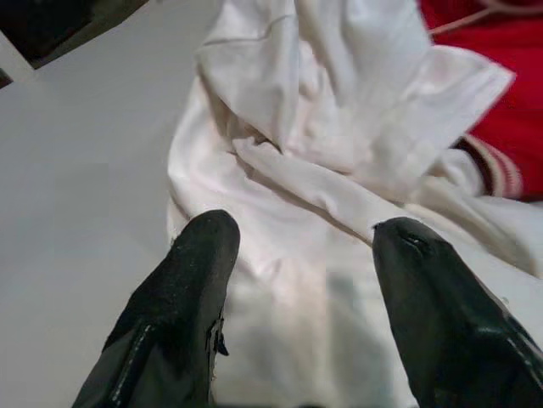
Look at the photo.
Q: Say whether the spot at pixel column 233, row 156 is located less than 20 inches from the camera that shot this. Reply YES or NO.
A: YES
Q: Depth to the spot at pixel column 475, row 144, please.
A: 7.1 inches
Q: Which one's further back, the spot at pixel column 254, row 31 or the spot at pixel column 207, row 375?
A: the spot at pixel column 254, row 31
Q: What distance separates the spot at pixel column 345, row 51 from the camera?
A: 7.2 inches
